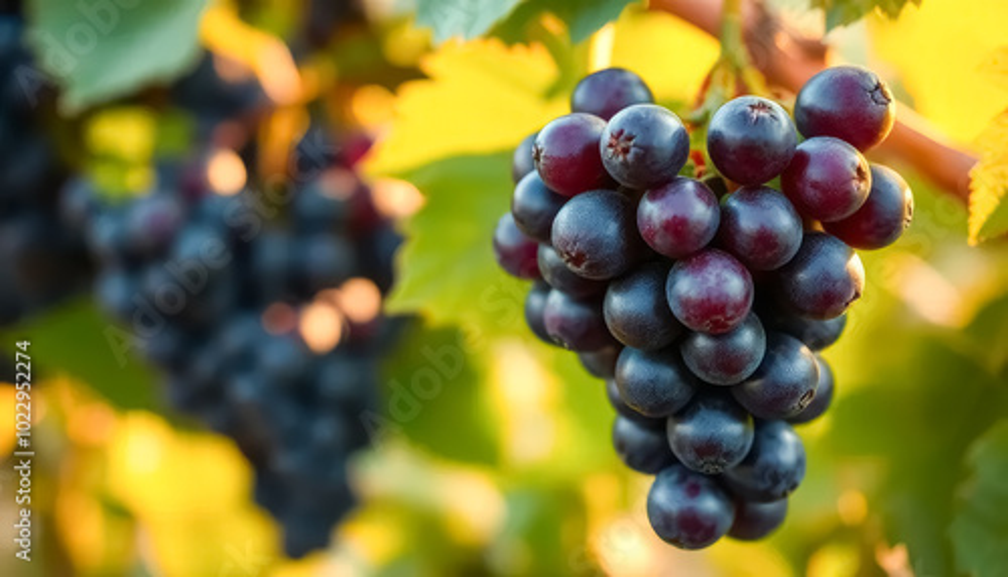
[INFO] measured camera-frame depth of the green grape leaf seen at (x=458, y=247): 0.38 meters
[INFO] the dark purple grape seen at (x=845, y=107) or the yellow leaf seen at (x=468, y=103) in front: the dark purple grape
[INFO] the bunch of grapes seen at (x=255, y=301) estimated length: 0.14 meters
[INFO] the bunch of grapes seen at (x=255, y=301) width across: 0.09 meters
